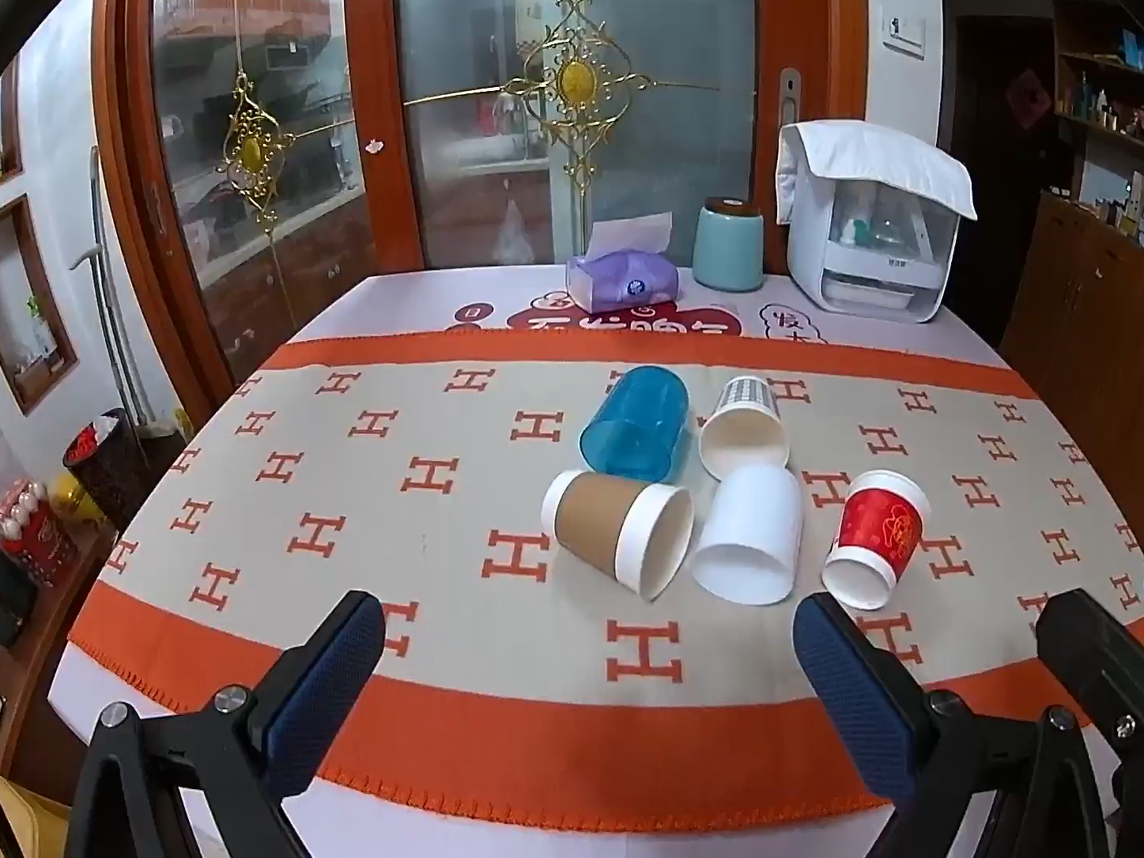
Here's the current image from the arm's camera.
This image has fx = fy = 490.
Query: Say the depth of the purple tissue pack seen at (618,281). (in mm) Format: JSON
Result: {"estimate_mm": 611}
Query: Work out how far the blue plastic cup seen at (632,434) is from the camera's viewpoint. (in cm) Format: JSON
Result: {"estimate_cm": 35.8}
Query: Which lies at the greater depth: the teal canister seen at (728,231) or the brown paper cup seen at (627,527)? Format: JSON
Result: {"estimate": "teal canister"}
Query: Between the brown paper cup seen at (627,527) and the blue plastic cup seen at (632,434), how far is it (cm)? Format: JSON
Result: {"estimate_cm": 10.0}
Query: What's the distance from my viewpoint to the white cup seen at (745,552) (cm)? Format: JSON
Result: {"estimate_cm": 27.4}
